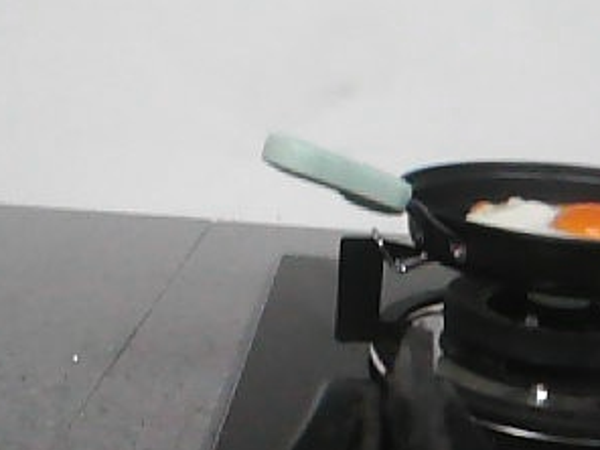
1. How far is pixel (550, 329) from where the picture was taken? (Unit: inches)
16.8 inches.
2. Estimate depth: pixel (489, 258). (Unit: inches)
15.6 inches.
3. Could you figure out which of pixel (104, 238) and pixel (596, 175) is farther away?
Pixel (104, 238).
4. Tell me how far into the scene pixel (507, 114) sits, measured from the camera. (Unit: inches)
28.0 inches.
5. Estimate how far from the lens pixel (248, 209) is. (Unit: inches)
29.2 inches.
